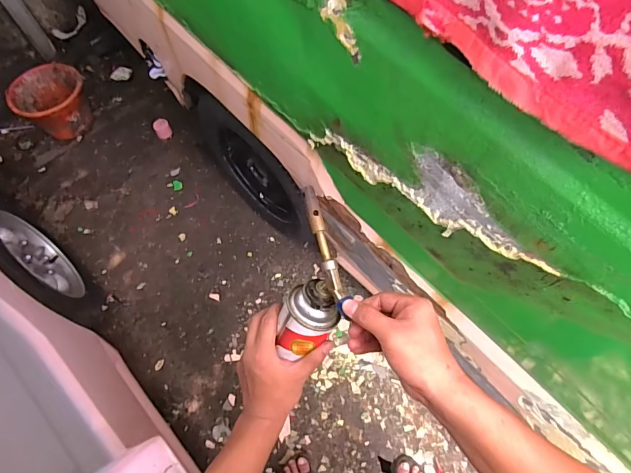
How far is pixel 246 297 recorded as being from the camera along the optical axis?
138.7cm

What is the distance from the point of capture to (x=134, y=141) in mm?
1596

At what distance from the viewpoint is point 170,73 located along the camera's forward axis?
1113 millimetres

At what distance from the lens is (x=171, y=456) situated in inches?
36.66

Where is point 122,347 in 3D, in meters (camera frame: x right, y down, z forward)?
(-0.637, 0.366, 1.322)

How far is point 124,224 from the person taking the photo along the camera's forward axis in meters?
1.463

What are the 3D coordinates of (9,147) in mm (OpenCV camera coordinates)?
(-1195, -349, 1543)

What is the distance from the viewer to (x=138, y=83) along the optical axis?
1697mm

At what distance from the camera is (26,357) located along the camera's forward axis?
67.0 centimetres

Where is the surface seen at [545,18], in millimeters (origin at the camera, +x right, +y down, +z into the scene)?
(188, -180, 343)

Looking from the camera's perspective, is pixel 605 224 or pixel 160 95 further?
pixel 160 95

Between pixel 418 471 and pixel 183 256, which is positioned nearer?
pixel 418 471

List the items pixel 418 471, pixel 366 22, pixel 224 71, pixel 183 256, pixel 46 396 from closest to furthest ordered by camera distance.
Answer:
pixel 366 22, pixel 46 396, pixel 224 71, pixel 418 471, pixel 183 256

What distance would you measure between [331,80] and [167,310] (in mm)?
1055

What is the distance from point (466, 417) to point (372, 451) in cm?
100.8

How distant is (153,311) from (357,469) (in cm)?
81.3

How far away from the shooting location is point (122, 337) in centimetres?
134.0

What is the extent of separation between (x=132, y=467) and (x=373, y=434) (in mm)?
687

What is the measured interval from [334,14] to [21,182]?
1.505 metres

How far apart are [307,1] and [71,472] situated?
735mm

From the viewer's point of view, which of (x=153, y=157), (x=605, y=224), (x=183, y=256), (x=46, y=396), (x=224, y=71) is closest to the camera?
(x=605, y=224)

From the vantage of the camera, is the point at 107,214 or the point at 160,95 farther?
the point at 160,95

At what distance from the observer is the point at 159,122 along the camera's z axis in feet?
5.263
